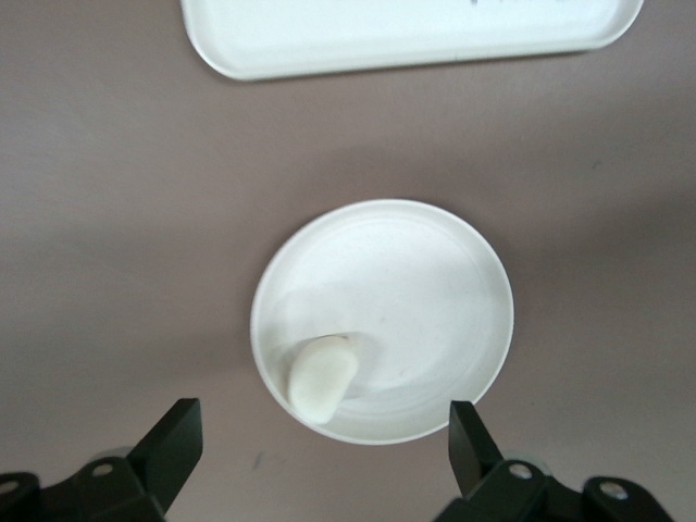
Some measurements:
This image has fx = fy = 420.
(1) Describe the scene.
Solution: A round white plate sits on a plain greyish-brown surface with a small, pale, rounded object on it. Part of a white rectangular tray with rounded corners shows at the top. Two black gripper fingers reach in from the bottom corners.
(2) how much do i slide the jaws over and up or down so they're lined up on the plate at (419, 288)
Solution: right 0.063 meters, up 0.029 meters
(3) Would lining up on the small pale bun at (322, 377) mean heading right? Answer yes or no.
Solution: no
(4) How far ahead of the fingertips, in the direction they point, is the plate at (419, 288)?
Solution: 0.170 meters
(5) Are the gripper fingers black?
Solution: Yes, they're black.
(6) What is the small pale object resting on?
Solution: The round white plate.
